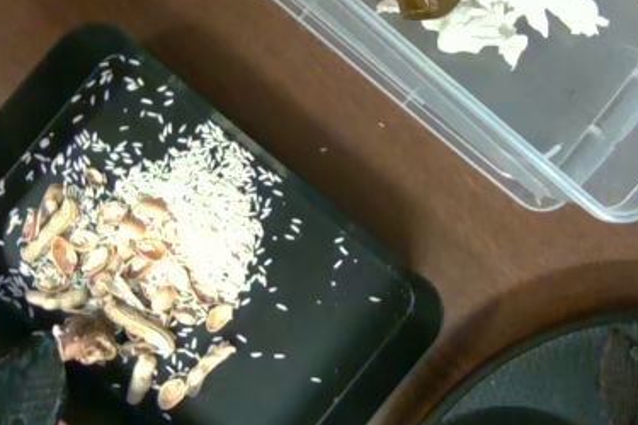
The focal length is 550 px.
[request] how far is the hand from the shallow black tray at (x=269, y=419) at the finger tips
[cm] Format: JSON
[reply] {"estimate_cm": 28.0}
